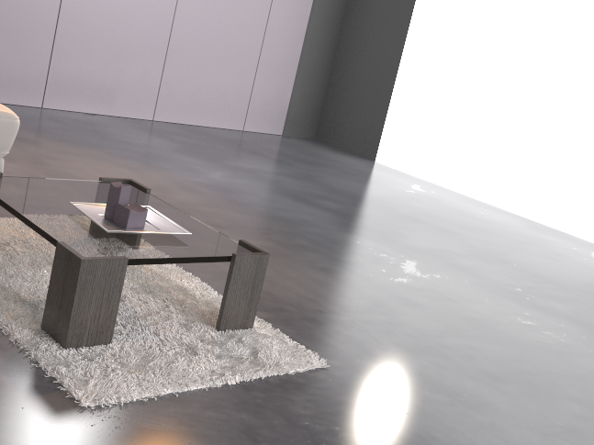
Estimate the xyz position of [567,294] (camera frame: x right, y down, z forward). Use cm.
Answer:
(147, 39, 437)

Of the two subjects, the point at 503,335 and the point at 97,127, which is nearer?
the point at 503,335

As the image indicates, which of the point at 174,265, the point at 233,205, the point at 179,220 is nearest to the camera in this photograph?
the point at 179,220

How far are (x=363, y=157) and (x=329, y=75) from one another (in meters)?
0.97

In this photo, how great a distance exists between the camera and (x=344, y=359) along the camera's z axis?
2.77m

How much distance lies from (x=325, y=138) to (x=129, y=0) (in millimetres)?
2575

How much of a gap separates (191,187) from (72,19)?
222 centimetres

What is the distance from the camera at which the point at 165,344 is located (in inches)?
99.3

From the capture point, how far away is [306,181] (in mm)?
5875

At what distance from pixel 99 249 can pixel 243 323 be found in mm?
595

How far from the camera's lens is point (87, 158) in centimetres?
492

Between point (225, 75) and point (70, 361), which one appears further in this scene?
point (225, 75)

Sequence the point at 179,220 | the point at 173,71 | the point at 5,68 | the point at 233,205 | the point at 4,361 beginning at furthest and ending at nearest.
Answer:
1. the point at 173,71
2. the point at 5,68
3. the point at 233,205
4. the point at 179,220
5. the point at 4,361

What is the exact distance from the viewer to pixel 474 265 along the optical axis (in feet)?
14.9

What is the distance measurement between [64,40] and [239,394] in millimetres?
4579

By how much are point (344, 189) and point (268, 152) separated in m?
1.08

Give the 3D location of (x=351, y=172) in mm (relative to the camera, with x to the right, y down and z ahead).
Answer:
(451, -413, 6734)

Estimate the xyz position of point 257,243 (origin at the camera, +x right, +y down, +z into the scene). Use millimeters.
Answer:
(-189, 100, 3937)

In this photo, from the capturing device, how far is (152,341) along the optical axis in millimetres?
2538

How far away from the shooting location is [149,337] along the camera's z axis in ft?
8.35

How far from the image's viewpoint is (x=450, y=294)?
386 cm

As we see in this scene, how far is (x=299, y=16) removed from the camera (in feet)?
25.1

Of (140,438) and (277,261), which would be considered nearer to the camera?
(140,438)
